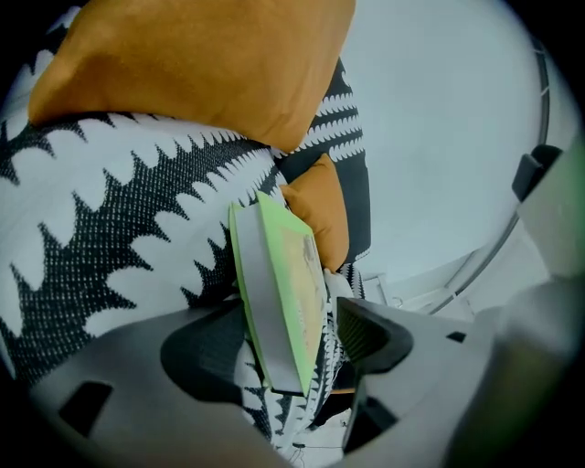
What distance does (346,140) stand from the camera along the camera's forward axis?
361 millimetres

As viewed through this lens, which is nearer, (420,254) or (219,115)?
(219,115)

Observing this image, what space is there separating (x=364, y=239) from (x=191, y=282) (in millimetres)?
734

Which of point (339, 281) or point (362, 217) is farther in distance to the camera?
point (362, 217)

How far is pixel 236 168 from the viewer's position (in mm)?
142

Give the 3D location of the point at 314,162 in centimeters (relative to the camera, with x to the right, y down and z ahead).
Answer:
(6.5, -21.2, 36.7)

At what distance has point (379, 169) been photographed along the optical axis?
1.598 feet

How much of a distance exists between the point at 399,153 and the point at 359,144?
0.753 ft

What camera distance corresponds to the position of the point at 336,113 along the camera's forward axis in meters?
0.309

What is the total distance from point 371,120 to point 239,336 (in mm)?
638

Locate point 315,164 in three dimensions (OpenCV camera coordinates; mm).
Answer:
(65, -200, 356)

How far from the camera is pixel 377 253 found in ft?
2.810

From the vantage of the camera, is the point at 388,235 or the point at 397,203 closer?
the point at 397,203

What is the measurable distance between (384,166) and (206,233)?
2.157 feet

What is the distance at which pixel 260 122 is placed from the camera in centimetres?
15.8

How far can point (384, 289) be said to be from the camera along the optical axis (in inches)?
37.27

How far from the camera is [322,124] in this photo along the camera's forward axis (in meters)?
0.324

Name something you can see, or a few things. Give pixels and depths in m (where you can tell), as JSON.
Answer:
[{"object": "book", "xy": [279, 293]}, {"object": "big orange cushion", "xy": [193, 65]}, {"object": "sofa", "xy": [101, 239]}, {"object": "small orange cushion", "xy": [320, 211], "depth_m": 0.368}]
